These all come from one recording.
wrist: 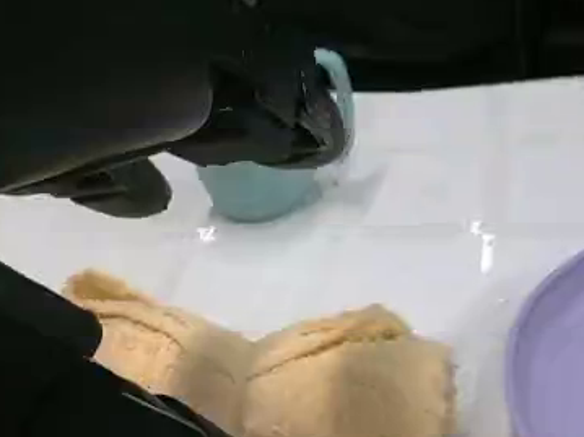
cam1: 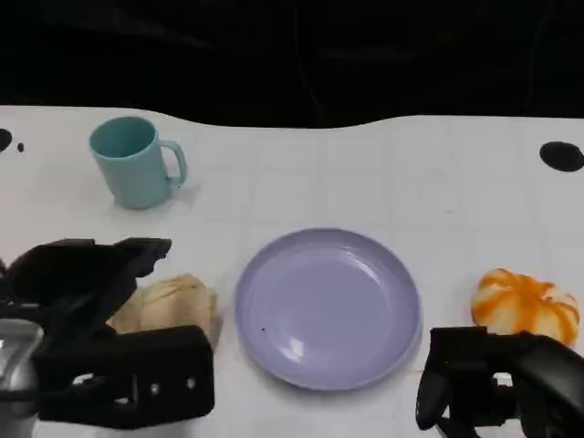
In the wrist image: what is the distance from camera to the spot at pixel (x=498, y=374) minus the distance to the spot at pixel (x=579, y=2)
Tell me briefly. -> Something like -21.0 inches.
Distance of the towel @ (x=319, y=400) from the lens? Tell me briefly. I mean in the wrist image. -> 8.9 inches or so.
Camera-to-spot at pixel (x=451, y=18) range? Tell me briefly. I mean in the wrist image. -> It's 34.3 inches away.
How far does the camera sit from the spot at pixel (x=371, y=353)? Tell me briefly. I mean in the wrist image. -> It's 9.2 inches away.
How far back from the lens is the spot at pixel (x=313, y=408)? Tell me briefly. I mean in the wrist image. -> Maybe 8.9 inches.
